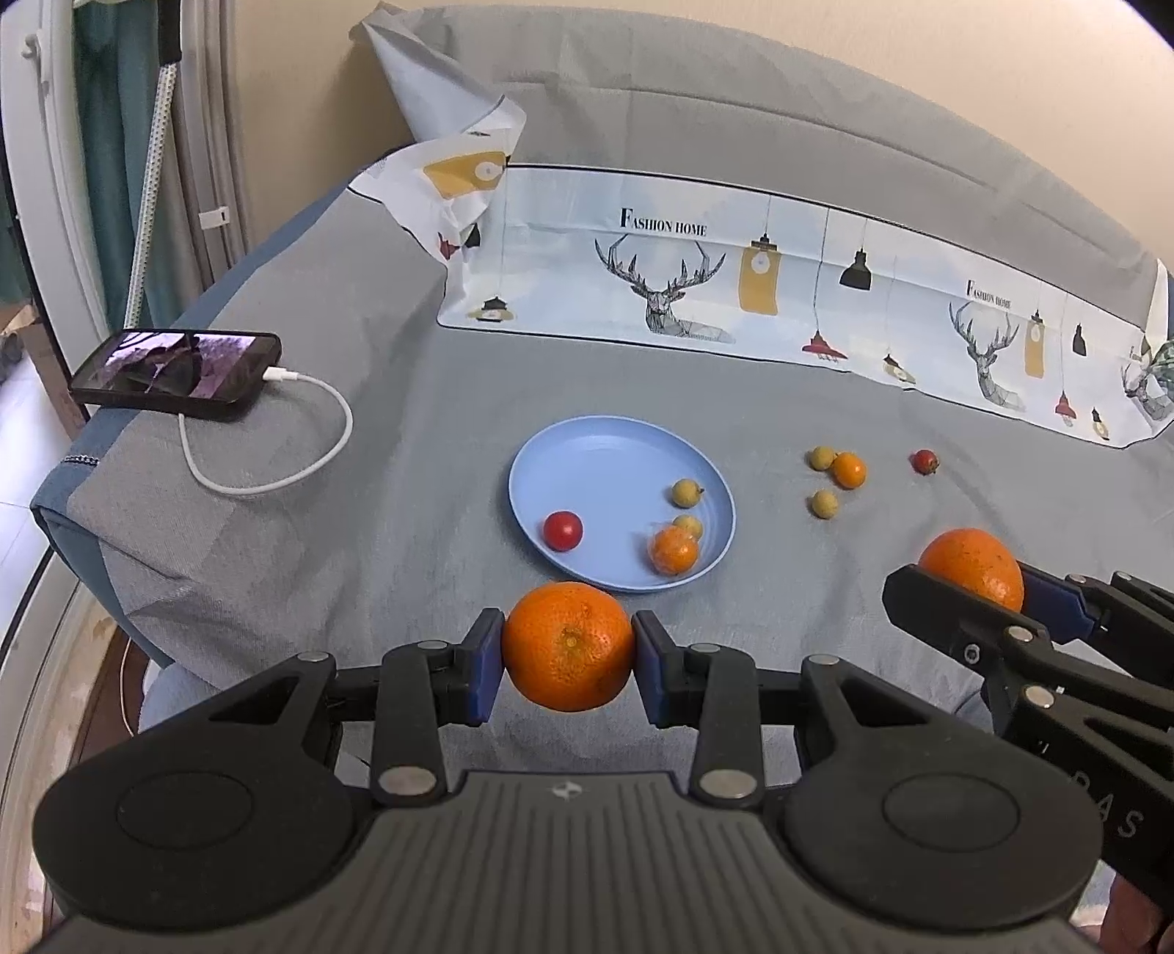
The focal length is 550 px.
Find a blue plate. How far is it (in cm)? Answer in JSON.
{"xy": [587, 456], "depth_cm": 51.3}
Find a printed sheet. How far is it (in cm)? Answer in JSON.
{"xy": [734, 287], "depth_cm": 75.7}
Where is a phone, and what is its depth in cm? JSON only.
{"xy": [175, 362], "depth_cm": 28.2}
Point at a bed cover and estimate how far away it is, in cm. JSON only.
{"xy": [308, 410], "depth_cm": 32.6}
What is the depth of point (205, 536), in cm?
23.4
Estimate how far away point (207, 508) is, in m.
0.24
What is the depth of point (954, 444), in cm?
62.3
